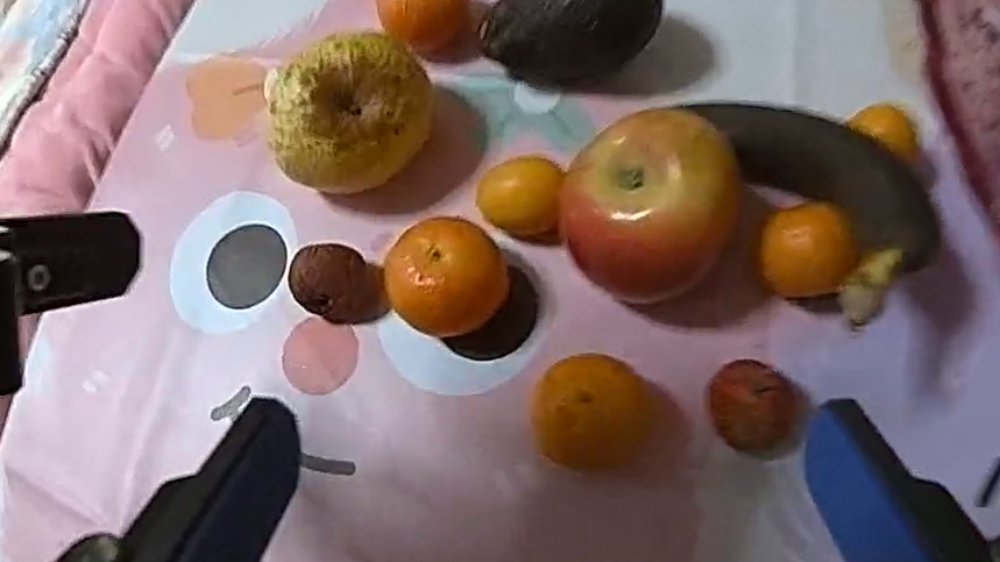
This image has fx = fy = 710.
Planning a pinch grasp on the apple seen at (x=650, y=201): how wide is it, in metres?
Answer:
0.067 metres
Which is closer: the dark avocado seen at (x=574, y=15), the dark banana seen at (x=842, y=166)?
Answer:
the dark banana
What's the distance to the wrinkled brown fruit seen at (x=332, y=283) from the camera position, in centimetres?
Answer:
26.4 centimetres
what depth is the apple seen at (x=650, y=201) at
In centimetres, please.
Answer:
22.9 centimetres
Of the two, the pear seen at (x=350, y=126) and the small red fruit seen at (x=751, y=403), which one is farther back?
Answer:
the pear
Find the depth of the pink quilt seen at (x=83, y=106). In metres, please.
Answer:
0.534 metres
